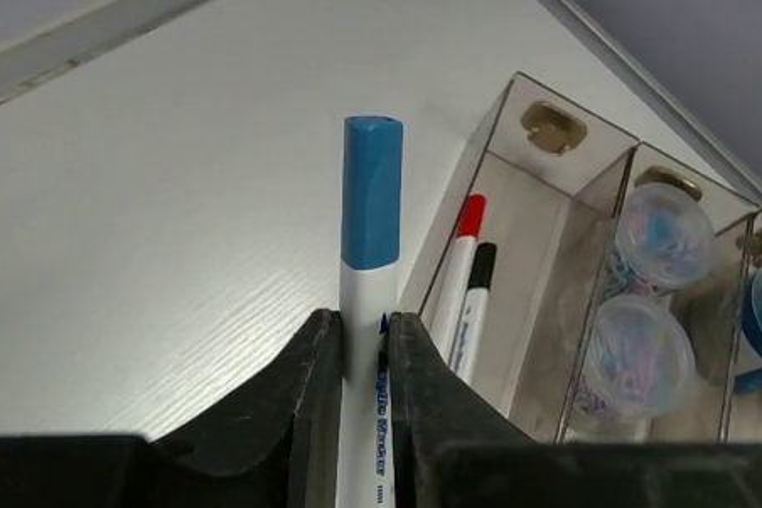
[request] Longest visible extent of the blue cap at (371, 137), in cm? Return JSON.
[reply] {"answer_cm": 3.1}
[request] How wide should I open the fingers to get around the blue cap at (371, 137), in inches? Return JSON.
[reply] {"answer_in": 0.5}
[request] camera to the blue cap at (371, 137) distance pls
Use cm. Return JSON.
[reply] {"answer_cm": 13.1}
